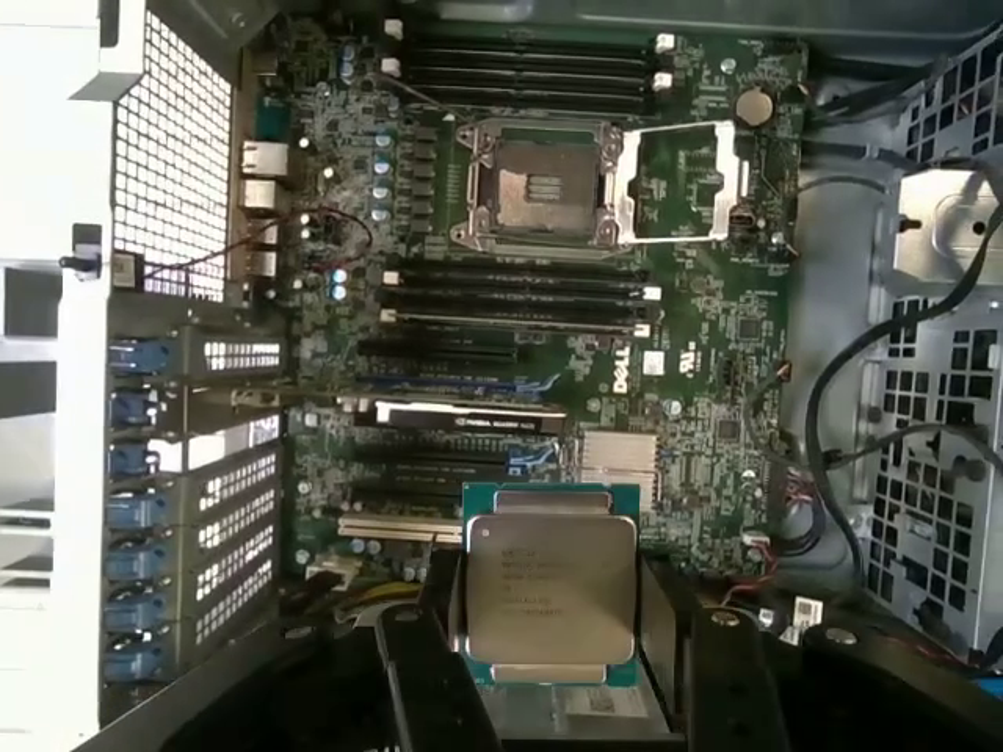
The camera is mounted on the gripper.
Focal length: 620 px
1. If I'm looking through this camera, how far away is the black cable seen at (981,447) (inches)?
11.0 in
